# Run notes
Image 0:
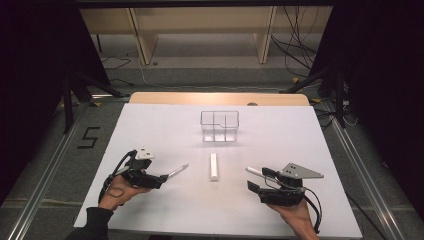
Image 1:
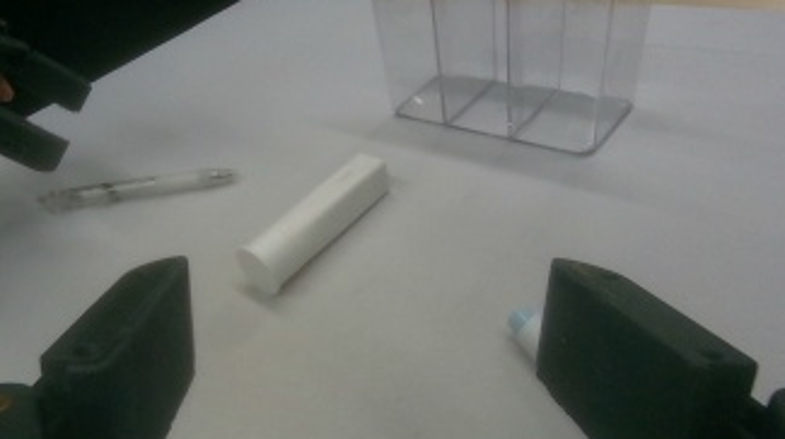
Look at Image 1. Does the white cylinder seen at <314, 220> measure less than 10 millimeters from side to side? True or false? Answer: False
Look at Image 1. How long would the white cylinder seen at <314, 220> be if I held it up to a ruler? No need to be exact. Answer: About 91 millimeters.
